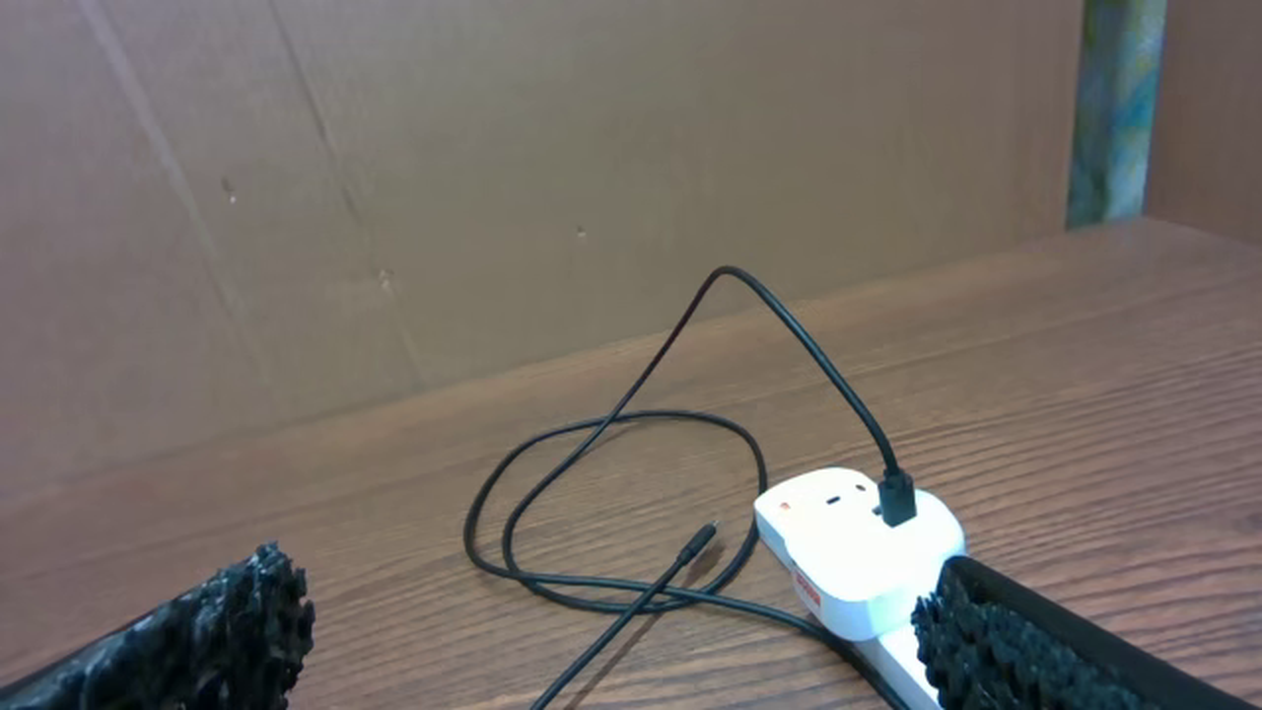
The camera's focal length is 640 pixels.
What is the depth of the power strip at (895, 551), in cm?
26.7
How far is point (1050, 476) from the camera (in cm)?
34.7
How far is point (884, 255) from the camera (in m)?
0.637
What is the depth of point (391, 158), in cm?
56.4
